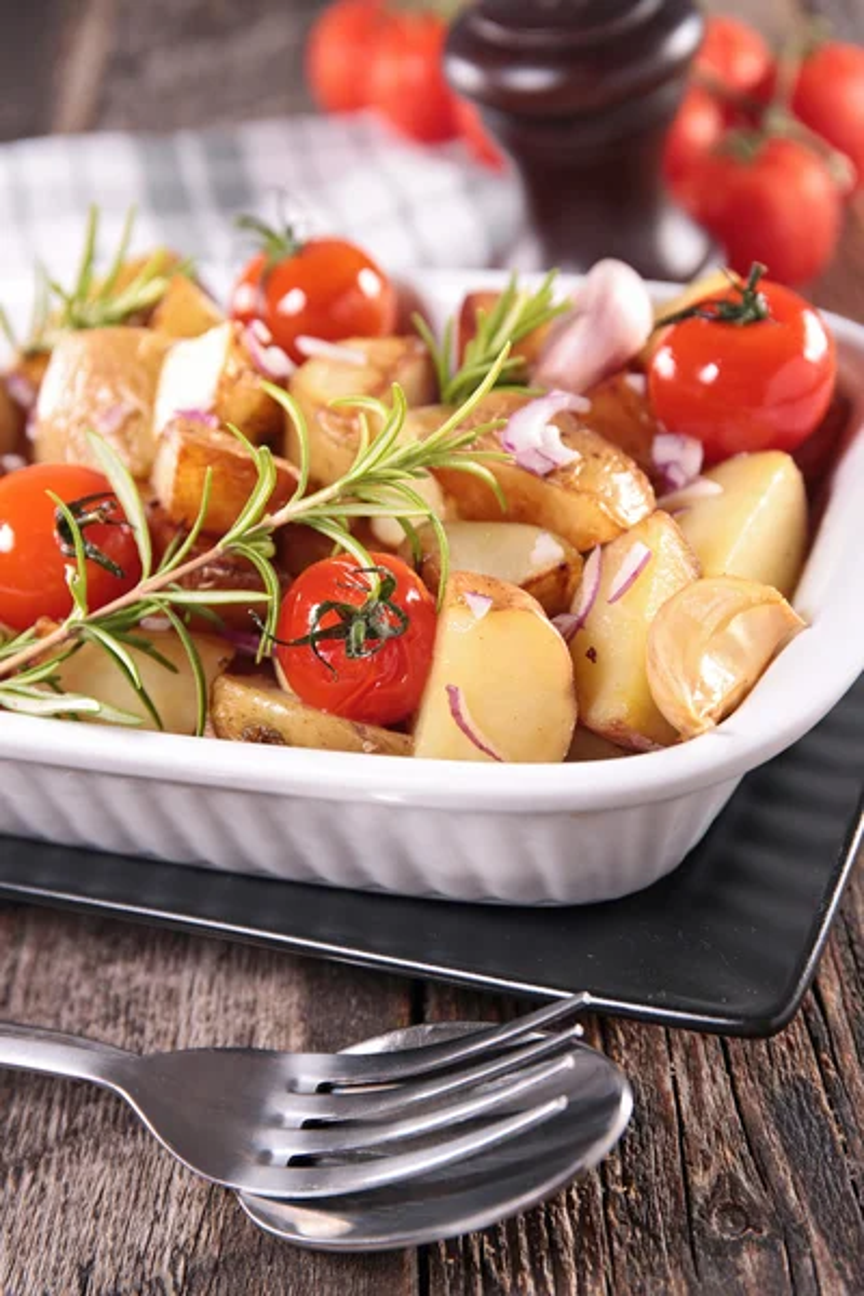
depth to the roasted cherry tomato located at (746,370) - 45cm
depth to the green rosemary leaf located at (126,497) - 43cm
depth to the rosemary sprig located at (93,292) - 53cm
depth to the point at (474,960) - 41cm
depth to the golden brown potato piece located at (629,636) - 42cm
depth to the point at (24,314) - 55cm
